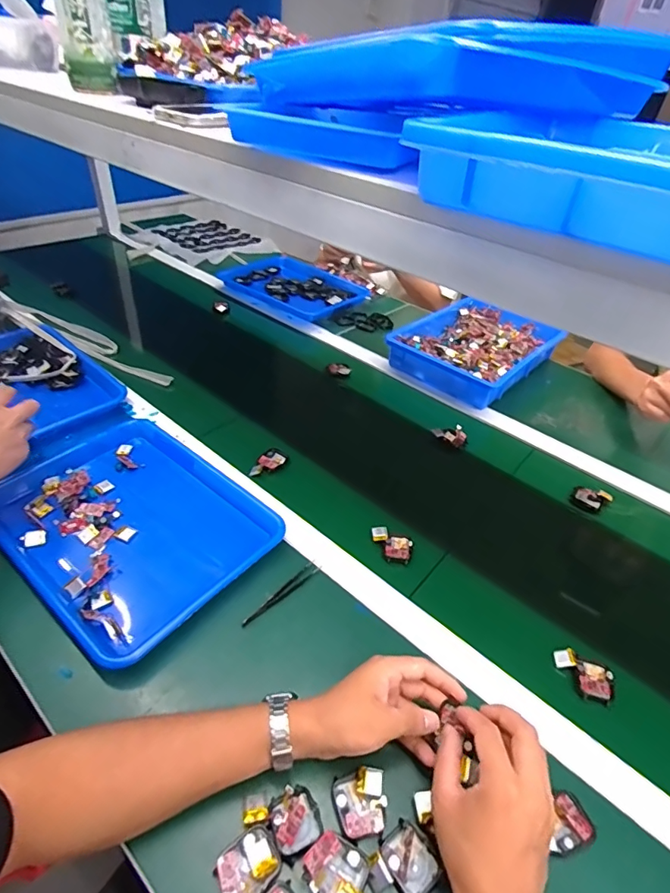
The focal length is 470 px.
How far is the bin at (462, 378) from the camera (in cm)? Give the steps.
Edge pixels: (386, 343), (565, 333)
Actual span across the line of sight ≈ 38.8 cm
Span in the image = √((565 - 386)² + (343 - 333)²) = 179 px
Distance = focal length · actual span / span in the image = 470 · 38.8 / 179 = 101.9 cm
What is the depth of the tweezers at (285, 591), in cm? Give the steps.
Edge pixels: (242, 626), (316, 565)
Actual span across the line of sight ≈ 11.3 cm
Span in the image = √((316 - 242)² + (626 - 565)²) = 96 px
Distance = focal length · actual span / span in the image = 470 · 11.3 / 96 = 55.3 cm
